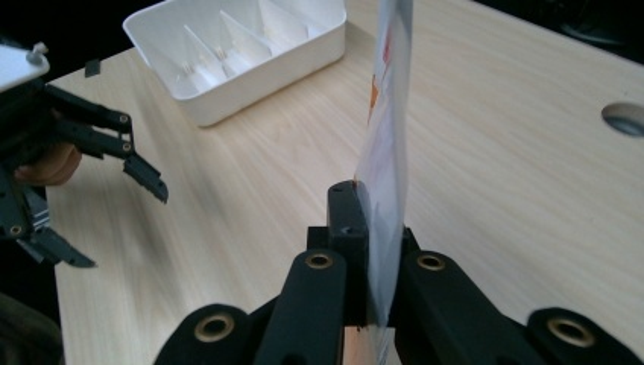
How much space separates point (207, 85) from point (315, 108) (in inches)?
6.31

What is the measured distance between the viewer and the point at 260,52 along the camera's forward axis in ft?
1.315

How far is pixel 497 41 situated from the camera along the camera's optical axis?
41.1 cm

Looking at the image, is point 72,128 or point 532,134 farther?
point 532,134

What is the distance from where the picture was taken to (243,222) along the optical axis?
299 millimetres

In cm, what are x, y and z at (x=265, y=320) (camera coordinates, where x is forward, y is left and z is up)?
(6.2, 1.1, -2.6)

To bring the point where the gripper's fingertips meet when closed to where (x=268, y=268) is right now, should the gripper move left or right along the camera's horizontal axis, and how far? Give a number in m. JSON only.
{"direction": "left", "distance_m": 0.052}

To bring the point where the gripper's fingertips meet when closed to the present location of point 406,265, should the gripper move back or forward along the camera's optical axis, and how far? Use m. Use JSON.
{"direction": "back", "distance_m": 0.042}

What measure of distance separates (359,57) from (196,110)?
0.710 ft

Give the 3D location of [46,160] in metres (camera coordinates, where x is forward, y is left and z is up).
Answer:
(0.253, 0.213, 0.017)

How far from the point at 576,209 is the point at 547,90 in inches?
5.85

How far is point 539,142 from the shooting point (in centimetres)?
30.9

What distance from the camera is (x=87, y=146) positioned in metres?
0.235

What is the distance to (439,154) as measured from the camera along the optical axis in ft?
1.041

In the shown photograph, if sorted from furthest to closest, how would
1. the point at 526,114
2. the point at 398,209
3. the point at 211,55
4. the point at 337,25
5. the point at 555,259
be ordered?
1. the point at 211,55
2. the point at 337,25
3. the point at 526,114
4. the point at 555,259
5. the point at 398,209

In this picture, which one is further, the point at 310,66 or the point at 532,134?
the point at 310,66

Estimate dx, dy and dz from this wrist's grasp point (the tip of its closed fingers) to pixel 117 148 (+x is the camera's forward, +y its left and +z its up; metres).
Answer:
(0.126, 0.157, 0.031)

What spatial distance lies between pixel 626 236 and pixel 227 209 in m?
0.325

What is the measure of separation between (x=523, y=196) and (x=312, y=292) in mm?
278

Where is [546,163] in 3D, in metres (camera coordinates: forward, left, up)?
(0.295, -0.202, 0.017)

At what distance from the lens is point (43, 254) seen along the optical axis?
0.207 m

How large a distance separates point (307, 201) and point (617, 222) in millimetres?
248

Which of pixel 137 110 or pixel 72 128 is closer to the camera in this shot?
pixel 72 128

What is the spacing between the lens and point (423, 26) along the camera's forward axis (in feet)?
1.496

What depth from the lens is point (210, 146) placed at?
1.200ft

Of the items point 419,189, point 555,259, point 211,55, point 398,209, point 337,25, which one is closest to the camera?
point 398,209

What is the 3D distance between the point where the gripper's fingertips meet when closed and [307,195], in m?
0.198
